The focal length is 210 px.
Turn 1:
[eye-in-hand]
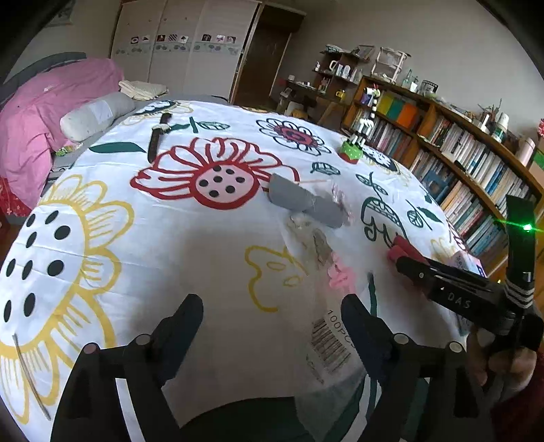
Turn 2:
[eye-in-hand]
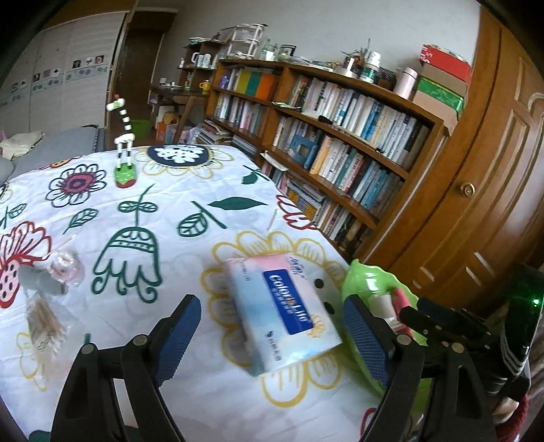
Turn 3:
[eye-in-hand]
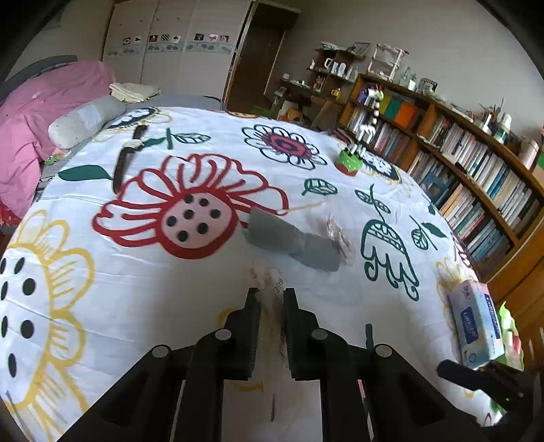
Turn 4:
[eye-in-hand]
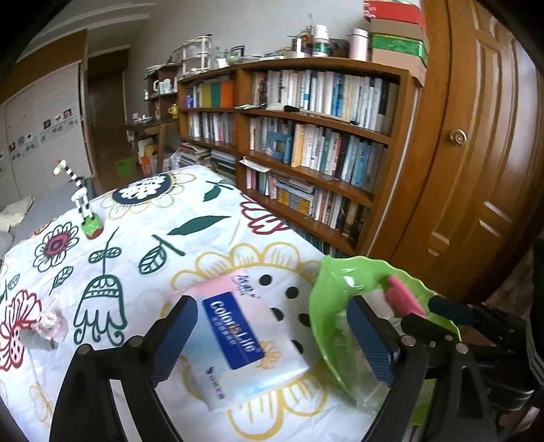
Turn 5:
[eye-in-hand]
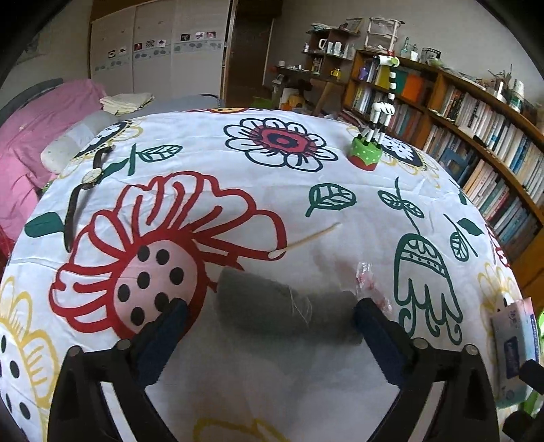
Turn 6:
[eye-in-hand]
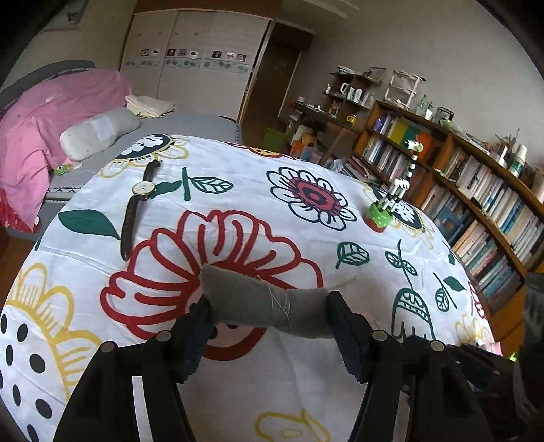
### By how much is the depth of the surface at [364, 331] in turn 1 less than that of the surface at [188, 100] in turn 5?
1458 mm

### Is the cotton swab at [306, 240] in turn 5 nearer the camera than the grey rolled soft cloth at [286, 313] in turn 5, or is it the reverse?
The grey rolled soft cloth

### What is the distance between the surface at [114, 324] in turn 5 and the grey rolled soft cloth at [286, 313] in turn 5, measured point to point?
109 mm

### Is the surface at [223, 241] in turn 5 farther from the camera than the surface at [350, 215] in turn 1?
No

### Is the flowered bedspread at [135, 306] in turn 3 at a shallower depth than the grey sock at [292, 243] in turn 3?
Yes

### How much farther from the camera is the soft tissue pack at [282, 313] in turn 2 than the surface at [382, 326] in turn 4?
107 mm

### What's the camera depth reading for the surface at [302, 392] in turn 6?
125 mm

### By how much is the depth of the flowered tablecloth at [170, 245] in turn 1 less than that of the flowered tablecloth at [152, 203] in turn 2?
147 mm

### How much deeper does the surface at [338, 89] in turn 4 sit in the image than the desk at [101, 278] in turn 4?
417 mm

